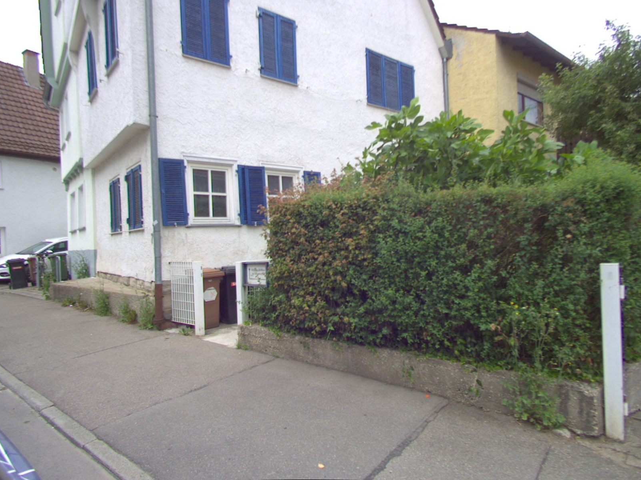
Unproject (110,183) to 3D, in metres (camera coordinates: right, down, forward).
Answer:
(-4.58, -1.21, 8.59)

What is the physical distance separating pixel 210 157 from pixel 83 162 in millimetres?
4937

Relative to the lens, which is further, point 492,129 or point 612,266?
point 492,129

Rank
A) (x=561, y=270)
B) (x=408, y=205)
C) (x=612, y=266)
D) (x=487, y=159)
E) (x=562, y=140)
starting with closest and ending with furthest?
(x=612, y=266) → (x=561, y=270) → (x=408, y=205) → (x=562, y=140) → (x=487, y=159)

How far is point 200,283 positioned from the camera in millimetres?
5790

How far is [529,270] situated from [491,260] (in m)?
0.29

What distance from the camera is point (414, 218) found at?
3.39 meters

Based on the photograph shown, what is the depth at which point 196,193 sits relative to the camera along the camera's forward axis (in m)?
6.72

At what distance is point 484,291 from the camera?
3.10 metres

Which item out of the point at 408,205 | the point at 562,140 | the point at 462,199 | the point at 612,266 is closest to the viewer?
the point at 612,266

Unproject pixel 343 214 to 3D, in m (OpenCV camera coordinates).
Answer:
(0.22, -0.24, 3.85)

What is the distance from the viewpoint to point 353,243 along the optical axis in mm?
3771

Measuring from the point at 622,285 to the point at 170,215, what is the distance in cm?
570

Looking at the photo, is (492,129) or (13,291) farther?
(13,291)

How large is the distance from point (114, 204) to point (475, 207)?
296 inches

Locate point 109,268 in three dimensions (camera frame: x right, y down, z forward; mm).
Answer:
(-4686, 616, 8774)

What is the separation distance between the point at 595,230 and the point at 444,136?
5.65 feet

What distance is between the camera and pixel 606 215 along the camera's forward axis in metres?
2.82

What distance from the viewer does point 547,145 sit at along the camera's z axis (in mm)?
3676

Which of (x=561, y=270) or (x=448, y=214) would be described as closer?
(x=561, y=270)

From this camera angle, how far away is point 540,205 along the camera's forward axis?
2.87 metres

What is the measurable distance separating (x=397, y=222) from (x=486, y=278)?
0.85 meters

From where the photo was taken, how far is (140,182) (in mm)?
6736
